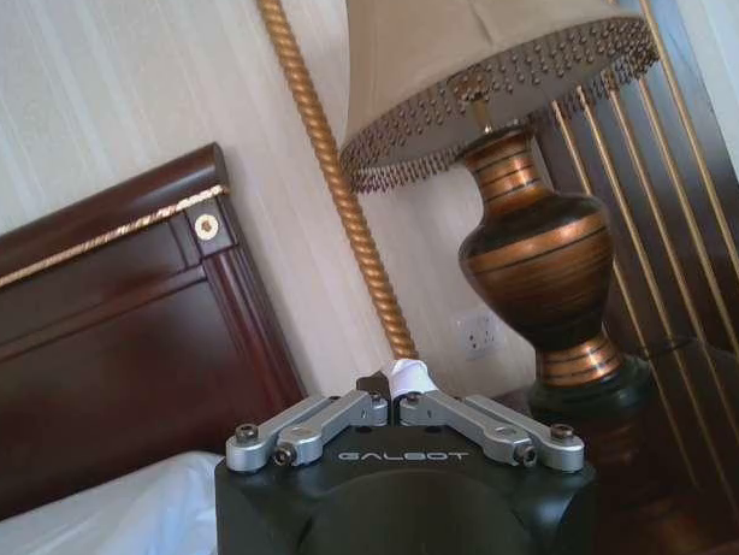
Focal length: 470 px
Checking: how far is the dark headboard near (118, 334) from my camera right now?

~875 mm

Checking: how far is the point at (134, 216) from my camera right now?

~841 mm

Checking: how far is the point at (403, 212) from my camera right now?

~945 mm

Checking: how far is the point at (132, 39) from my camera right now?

~939 mm

